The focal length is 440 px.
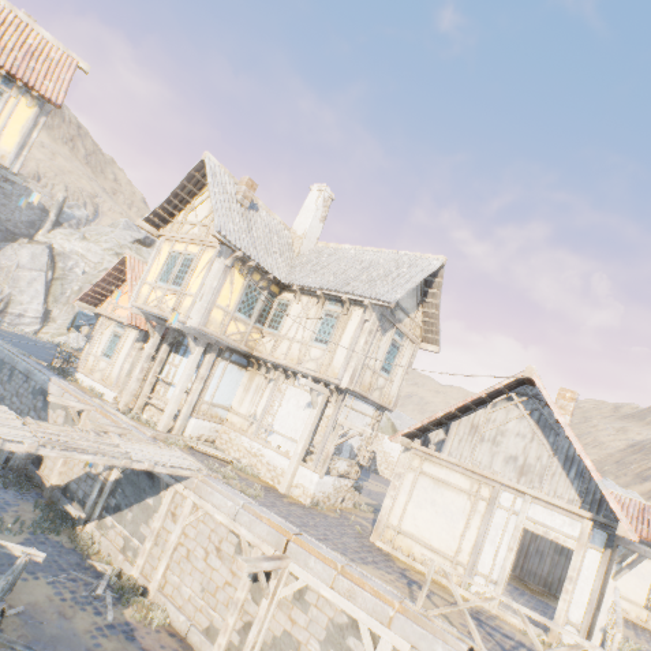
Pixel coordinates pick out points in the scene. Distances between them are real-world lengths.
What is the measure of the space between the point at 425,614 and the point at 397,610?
1.73ft

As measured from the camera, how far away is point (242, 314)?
1642cm

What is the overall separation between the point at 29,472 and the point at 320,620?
43.9ft

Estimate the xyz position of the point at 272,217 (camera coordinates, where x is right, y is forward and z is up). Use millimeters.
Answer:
(-2230, 19184, 4557)

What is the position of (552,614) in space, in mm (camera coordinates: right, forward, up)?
(6622, 11905, -8454)

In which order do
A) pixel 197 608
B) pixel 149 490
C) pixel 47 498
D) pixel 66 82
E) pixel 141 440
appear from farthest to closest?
pixel 66 82
pixel 47 498
pixel 141 440
pixel 149 490
pixel 197 608

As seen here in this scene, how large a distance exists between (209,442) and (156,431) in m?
2.43

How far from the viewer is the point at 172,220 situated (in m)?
17.8

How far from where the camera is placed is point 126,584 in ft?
37.6

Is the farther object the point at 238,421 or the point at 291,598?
the point at 238,421

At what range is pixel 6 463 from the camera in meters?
16.3

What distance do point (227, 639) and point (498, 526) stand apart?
7123 mm

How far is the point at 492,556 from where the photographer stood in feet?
34.8

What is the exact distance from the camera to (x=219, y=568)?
10.7 m

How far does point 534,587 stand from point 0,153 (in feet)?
80.9

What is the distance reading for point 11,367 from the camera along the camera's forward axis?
68.0ft

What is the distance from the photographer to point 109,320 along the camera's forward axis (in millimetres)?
21494

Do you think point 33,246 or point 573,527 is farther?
point 33,246

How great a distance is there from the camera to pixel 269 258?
1705 centimetres

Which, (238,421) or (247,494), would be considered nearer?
(247,494)

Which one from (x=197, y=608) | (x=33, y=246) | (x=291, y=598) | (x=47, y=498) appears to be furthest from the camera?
(x=33, y=246)

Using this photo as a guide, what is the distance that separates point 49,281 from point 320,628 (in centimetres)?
5200

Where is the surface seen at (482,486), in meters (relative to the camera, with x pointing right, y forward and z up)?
(4.26, 11.36, -4.37)
